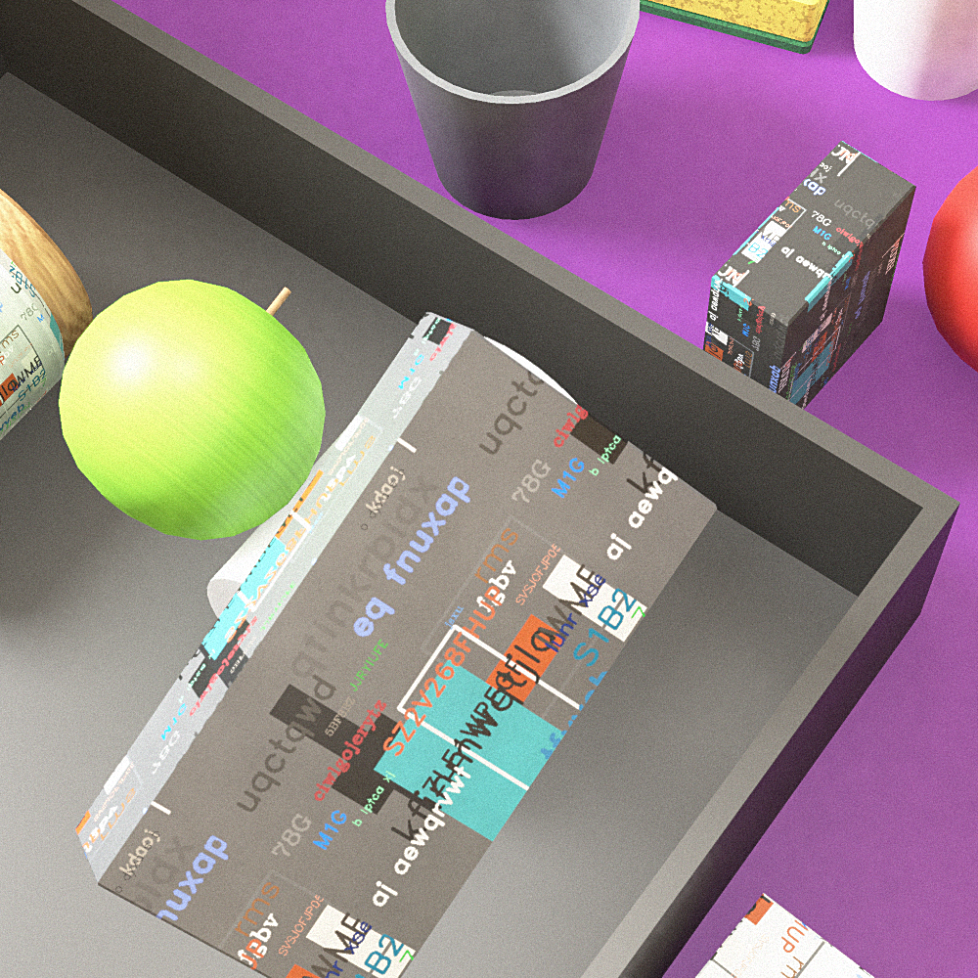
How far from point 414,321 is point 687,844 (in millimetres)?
242

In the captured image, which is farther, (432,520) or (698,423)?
(698,423)

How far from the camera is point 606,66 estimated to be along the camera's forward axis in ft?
2.29

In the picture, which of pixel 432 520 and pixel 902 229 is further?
pixel 902 229

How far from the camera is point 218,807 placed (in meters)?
0.54

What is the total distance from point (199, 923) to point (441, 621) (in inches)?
3.87

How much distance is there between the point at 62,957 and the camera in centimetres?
63.5

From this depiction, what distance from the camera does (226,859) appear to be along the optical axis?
54.0 centimetres

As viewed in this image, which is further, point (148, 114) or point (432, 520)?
point (148, 114)

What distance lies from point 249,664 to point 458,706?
0.06m

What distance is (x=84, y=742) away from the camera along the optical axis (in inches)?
26.30

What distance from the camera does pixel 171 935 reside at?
63.7 cm

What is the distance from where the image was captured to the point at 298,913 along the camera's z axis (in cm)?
55.0

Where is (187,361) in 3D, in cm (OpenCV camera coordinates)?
(-8.4, -3.6, 59.4)

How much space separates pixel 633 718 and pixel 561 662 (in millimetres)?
114

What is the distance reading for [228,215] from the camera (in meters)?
0.77

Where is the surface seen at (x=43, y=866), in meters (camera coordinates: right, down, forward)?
(-0.135, 0.115, 0.648)
